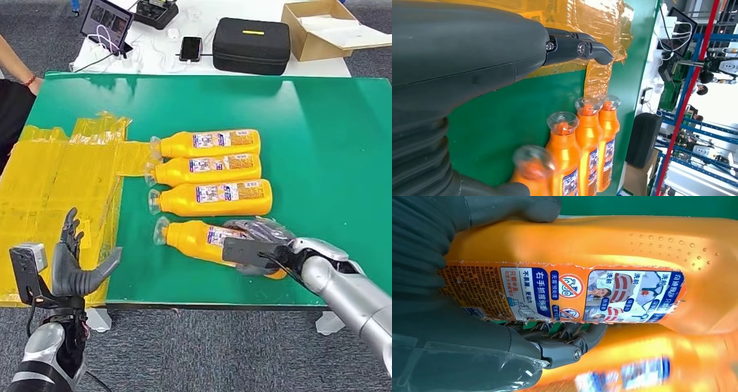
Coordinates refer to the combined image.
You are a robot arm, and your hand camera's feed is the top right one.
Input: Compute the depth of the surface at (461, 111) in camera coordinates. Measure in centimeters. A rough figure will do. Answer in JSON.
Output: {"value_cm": 21}
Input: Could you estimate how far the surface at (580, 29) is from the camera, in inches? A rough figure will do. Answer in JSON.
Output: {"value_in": 13}
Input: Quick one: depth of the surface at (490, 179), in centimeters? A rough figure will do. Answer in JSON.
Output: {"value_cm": 28}
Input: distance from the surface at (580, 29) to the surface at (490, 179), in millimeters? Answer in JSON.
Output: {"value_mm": 304}
